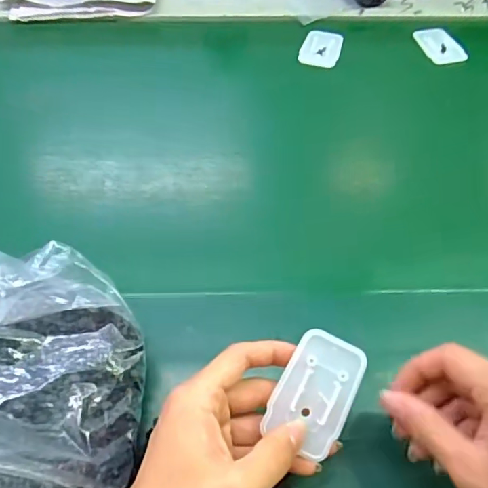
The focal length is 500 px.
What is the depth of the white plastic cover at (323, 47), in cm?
58.5
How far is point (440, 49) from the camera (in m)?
0.583
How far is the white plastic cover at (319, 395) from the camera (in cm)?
28.8
